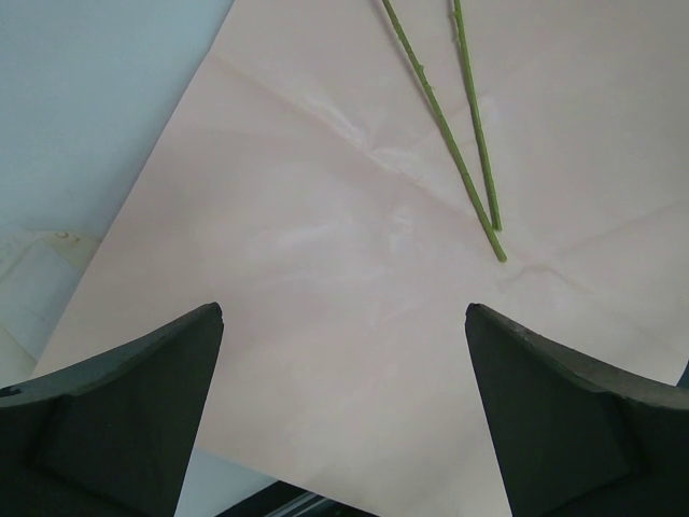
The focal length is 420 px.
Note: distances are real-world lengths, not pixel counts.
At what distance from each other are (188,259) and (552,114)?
32.6 centimetres

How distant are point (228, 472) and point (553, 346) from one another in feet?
1.046

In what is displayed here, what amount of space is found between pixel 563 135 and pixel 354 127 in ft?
0.632

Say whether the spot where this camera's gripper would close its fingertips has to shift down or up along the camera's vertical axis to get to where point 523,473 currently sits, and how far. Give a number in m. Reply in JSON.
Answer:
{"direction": "down", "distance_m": 0.033}

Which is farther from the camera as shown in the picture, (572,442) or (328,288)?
(328,288)

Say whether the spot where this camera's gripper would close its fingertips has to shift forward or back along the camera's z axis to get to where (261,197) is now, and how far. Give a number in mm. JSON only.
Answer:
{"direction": "forward", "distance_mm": 164}

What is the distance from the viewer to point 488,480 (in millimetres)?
403

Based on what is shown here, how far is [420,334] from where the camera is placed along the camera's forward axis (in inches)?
14.30

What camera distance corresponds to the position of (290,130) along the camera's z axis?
1.021ft

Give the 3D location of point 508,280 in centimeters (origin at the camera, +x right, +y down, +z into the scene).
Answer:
(14.5, 1.4, 37.8)

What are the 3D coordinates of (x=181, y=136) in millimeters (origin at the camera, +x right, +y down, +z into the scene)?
(-116, -90, 294)

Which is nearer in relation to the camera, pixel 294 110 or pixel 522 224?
pixel 294 110

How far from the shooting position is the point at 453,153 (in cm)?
34.6

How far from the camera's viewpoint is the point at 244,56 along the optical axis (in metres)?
0.296

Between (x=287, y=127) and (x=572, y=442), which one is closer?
(x=572, y=442)

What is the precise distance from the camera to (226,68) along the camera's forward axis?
29.4 centimetres

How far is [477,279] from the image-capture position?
37.0 cm

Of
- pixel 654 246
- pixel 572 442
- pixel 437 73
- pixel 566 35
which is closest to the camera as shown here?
pixel 572 442

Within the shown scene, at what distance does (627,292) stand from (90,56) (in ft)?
1.625

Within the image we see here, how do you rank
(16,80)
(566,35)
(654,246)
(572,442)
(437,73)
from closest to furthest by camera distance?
(572,442) < (16,80) < (437,73) < (566,35) < (654,246)

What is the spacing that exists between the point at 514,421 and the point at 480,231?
0.905 ft

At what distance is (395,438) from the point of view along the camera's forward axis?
0.371m

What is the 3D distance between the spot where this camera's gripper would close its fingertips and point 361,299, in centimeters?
19.6

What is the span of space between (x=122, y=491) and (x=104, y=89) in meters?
0.278

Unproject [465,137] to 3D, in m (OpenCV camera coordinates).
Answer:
(0.098, -0.106, 0.348)

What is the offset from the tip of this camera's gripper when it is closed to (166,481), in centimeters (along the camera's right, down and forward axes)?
(-4.4, 3.7, -4.5)

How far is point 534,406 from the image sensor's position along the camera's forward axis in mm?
95
